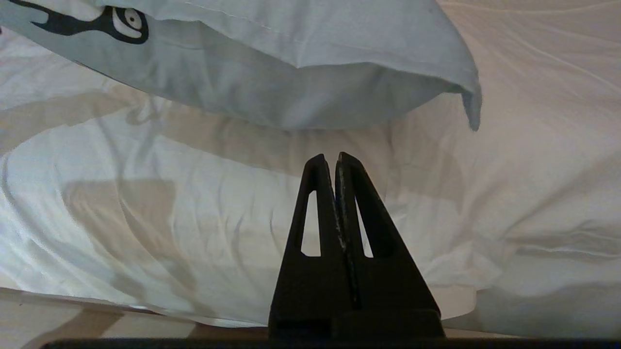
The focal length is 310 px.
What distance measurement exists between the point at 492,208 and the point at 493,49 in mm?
203

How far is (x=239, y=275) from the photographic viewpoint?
331 mm

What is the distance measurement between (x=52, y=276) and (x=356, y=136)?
1.506 feet

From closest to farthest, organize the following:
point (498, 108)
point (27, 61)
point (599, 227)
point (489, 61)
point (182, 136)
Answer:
point (599, 227) → point (498, 108) → point (489, 61) → point (182, 136) → point (27, 61)

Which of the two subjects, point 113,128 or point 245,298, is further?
point 113,128

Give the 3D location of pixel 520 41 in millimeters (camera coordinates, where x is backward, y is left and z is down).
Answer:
(-355, -238, -154)

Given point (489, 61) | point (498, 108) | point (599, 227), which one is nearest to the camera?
point (599, 227)

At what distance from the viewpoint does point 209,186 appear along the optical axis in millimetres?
343

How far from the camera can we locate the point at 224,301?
348 mm

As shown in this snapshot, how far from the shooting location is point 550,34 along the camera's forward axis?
37.1 cm

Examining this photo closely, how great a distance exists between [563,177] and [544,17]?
12.42 inches

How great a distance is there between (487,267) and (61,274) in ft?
1.693

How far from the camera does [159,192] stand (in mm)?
347

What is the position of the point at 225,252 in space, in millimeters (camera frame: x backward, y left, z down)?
(-329, 91, 79)

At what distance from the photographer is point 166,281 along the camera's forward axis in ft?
1.189

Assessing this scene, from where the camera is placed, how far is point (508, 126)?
26.3cm

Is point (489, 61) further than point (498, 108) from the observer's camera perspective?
Yes

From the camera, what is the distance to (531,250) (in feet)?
0.794

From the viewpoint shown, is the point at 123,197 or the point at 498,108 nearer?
the point at 498,108

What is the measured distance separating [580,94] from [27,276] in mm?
700

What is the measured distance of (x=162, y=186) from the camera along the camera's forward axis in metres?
0.350

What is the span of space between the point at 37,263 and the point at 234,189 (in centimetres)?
31.0

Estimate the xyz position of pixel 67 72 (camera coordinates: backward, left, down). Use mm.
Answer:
(-507, 398, -170)
